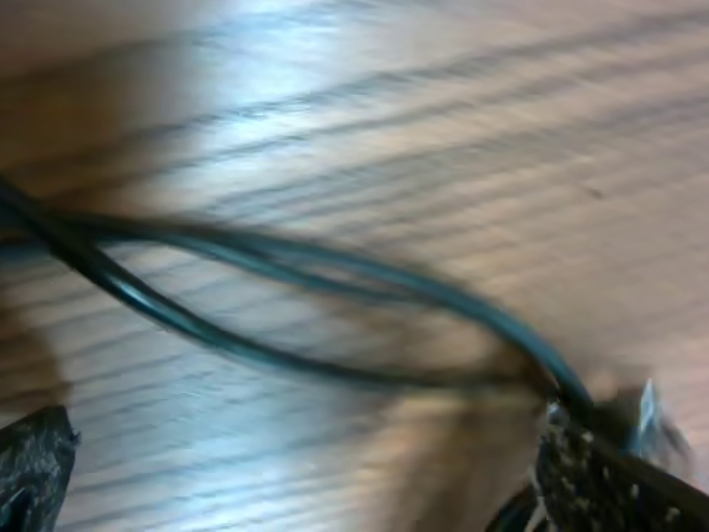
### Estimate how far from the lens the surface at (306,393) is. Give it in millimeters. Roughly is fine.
roughly 121 millimetres

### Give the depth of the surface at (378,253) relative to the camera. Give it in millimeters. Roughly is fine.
roughly 116 millimetres

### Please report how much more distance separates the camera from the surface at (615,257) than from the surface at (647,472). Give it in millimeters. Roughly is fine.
roughly 77 millimetres

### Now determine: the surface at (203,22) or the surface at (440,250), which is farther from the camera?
the surface at (440,250)

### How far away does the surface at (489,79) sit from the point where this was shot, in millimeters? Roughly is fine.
roughly 112 millimetres

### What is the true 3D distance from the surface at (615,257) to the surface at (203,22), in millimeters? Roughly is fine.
roughly 131 millimetres

